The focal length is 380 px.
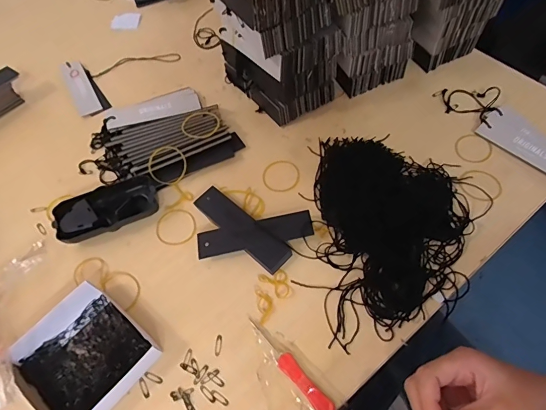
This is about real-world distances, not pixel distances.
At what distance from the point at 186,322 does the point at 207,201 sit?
135 millimetres

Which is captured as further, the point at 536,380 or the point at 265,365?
the point at 265,365

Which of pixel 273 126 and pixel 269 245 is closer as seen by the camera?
pixel 269 245

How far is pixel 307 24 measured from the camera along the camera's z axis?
0.420 m

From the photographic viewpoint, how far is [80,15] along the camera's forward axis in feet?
2.335

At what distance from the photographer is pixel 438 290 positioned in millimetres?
376

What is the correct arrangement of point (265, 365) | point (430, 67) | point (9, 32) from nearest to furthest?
point (265, 365) < point (430, 67) < point (9, 32)

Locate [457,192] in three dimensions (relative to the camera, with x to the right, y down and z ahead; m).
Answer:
(0.216, -0.014, 0.431)

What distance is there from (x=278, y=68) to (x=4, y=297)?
0.380 meters

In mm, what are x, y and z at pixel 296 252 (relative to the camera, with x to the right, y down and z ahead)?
(26, 51, 414)

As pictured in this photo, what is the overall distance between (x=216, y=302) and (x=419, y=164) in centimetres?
28.4

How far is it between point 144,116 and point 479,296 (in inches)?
39.16

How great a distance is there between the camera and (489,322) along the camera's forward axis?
1.031m

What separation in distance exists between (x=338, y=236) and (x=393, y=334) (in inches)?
4.44

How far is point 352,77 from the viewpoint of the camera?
50.9 cm

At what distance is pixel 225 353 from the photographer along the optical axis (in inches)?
14.52

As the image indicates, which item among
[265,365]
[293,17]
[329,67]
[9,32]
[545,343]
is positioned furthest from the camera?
[545,343]

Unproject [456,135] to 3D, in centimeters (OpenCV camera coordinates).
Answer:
(23.9, -9.0, 47.7)

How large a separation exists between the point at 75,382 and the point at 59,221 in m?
0.169

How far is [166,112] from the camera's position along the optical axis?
0.540 m

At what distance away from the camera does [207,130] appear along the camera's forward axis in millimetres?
496

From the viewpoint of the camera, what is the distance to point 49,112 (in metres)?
0.571

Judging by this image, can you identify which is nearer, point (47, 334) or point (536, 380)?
point (536, 380)
